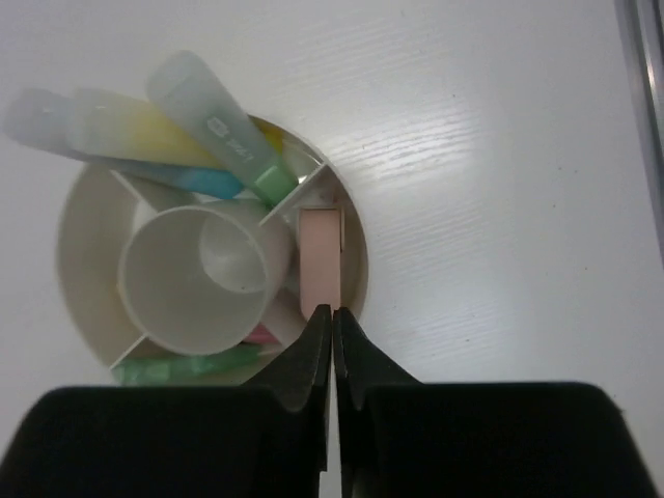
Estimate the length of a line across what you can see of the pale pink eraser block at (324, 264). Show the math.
Real size: about 2.1 cm
Edge pixels: (300, 264), (340, 264)
Apparent size = 340 - 300 = 40 px
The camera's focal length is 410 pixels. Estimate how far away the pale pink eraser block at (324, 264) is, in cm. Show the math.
Distance = focal length * real size / apparent size = 410 * 2.1 / 40 = 21.5 cm
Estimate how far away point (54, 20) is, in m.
0.257
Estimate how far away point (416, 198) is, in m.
0.275
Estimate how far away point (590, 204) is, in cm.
27.6
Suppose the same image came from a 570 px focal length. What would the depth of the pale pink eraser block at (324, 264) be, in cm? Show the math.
Distance = focal length * real size / apparent size = 570 * 2.1 / 40 = 29.9 cm
